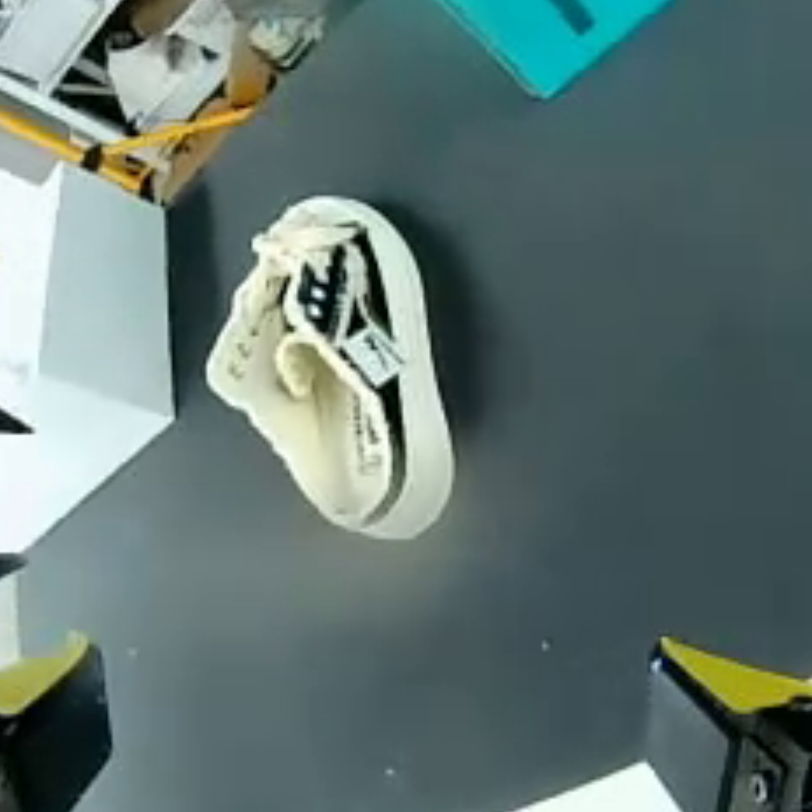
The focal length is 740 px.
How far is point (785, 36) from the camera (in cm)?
35.2
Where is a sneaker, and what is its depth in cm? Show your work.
Pixel: (355, 337)
Edges: (217, 393), (431, 354)
Size in the image = √((431 − 217)² + (393 − 354)²) = 218 px
Real size ≈ 13.2 cm
Distance = focal length × real size ÷ size in the image = 740 × 13.2 ÷ 218 = 44.8 cm
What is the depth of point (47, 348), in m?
0.57
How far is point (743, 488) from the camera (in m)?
0.31
